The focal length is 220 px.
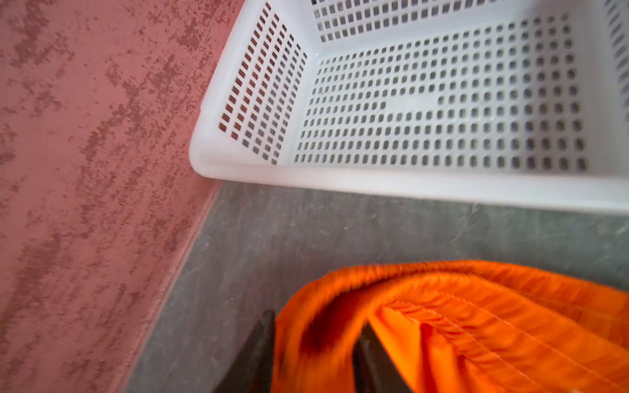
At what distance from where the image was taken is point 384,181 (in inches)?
4.57

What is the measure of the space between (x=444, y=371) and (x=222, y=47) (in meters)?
0.394

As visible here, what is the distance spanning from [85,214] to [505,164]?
0.397 metres

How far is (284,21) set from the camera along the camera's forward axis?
0.276 meters

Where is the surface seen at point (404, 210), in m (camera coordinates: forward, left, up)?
(0.207, -0.086, -0.014)

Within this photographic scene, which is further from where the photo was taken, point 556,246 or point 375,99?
point 375,99

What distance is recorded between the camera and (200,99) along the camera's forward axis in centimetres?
29.5

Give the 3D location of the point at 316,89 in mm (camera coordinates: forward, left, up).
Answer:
(294, -5, 131)

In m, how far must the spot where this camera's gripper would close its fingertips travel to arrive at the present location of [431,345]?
0.101

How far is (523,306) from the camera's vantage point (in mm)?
125

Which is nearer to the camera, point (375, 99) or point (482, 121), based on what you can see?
point (482, 121)

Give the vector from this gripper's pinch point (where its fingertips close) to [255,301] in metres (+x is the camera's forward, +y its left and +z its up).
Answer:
(0.145, 0.060, -0.056)

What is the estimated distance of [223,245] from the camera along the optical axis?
28.3cm

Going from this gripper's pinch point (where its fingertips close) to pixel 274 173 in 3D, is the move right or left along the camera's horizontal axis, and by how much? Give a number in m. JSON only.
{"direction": "left", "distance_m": 0.025}

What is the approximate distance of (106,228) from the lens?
242 millimetres

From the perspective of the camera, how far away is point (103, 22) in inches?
8.04

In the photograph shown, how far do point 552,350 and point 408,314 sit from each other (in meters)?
0.073

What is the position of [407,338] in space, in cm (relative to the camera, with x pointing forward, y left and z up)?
(14.2, -6.1, -8.6)

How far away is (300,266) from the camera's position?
231 mm

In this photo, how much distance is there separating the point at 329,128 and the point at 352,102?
0.039 meters

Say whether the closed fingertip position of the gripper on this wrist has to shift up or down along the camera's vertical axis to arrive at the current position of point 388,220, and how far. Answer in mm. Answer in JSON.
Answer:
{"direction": "up", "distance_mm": 28}

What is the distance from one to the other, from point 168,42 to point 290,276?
27.9 cm

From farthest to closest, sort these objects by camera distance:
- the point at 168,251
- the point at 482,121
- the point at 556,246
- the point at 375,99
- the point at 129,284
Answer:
the point at 168,251 → the point at 129,284 → the point at 375,99 → the point at 482,121 → the point at 556,246

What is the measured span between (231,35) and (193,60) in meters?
0.074

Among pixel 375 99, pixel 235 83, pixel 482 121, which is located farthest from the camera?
pixel 375 99

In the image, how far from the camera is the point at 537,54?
0.649 feet

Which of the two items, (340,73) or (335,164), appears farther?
(340,73)
